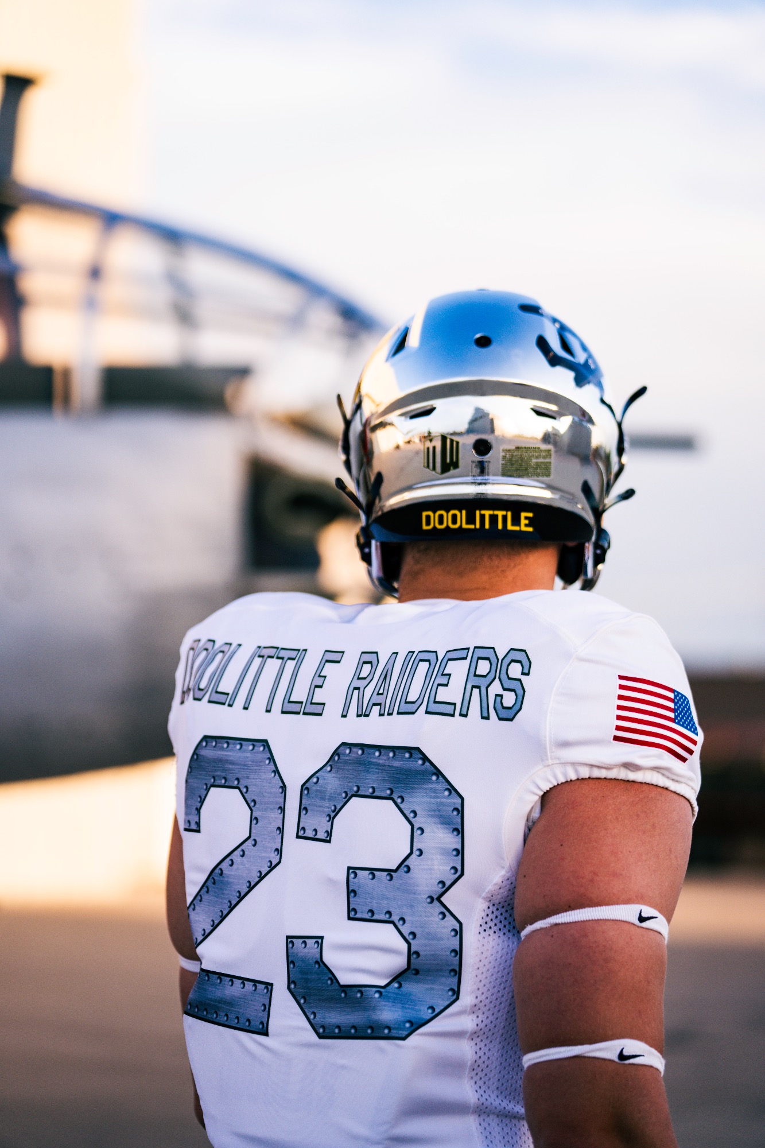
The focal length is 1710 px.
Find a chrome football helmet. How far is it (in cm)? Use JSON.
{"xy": [484, 435], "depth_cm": 140.8}
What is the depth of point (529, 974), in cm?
115.2
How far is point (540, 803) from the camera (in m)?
1.186
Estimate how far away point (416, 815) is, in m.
1.209
